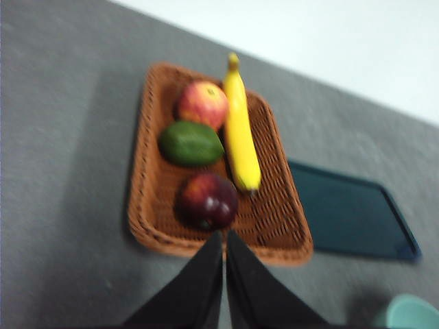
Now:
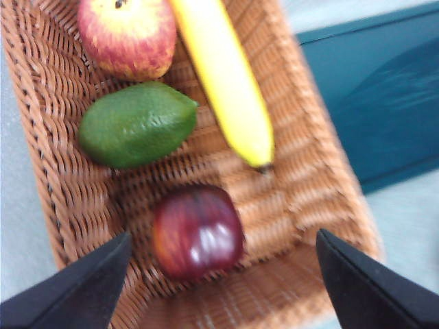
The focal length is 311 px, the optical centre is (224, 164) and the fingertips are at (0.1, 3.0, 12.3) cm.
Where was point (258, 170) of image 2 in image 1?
[248, 193]
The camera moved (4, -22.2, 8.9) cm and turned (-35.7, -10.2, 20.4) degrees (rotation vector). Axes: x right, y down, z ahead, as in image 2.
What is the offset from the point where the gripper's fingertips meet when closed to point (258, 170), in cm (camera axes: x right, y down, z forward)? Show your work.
Match in image 1: (248, 193)
Lens distortion: small
With the camera's turn undone = (248, 193) rotated by (35.7, 10.2, -20.4) degrees = (285, -42)
Parallax in y = -42 - 170 = -212 px
Pixels from centre = -42 - 164 = -206 px
Depth = (focal length * move down - pixels from centre * move ahead) / parallax = (311 * (-22.2) - (-206) * 8.9) / (-212) = (-6904.2 - (-1833.4)) / (-212) = -5070.8 / (-212) = 23.9 cm
Right of the camera = (x - centre x) * depth / focal length = (258 - 224) * 23.9 / 311 = 2.6 cm
Down from the camera = (y - centre y) * depth / focal length = (170 - 164) * 23.9 / 311 = 0.5 cm
Offset = (right, down, depth) - fingertips = (2.6, 0.5, 23.9) - (0.1, 3.0, 12.3) = (2.5, -2.5, 11.6) cm
Between the fingers? no
